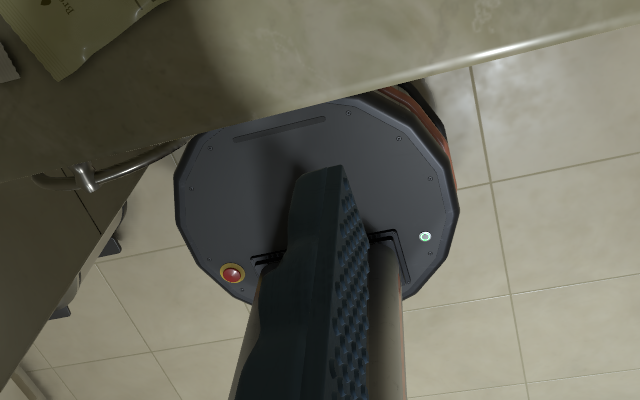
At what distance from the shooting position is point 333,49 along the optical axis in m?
0.282

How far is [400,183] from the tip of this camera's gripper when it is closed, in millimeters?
841

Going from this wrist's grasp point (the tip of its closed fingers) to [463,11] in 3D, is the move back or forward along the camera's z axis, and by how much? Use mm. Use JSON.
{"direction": "forward", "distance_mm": 131}

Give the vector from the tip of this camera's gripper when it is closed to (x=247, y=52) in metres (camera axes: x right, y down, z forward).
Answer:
(-0.044, -0.071, 0.150)

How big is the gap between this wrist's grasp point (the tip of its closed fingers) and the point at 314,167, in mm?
830

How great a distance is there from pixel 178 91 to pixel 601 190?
1.124 metres

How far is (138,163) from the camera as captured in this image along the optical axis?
434mm

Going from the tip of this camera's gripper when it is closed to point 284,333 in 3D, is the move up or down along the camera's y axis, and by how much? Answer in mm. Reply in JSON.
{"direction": "down", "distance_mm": 20}

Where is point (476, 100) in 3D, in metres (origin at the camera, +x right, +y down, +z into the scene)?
(0.299, -0.190, 1.134)

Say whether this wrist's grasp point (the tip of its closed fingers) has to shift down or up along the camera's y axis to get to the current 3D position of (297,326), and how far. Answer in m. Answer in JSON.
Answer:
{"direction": "down", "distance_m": 0.019}

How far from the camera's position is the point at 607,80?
42.96 inches

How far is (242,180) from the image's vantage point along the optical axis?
0.990m

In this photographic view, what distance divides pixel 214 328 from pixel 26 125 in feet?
4.178

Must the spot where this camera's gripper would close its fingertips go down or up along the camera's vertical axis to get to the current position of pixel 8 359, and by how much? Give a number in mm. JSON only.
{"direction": "down", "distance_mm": 155}

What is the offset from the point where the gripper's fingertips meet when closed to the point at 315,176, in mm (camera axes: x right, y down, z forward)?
(-10, -5, -7)

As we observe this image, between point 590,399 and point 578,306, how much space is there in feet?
1.113

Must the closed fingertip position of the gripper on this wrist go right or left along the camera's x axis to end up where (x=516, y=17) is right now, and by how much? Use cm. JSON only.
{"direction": "right", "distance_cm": 8.0}

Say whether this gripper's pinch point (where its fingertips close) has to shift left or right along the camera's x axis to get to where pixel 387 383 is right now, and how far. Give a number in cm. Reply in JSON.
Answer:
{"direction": "right", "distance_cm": 7.9}

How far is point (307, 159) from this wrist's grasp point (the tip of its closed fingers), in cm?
82.4

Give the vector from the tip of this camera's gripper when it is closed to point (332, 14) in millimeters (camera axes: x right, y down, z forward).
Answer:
(-3, -86, 136)
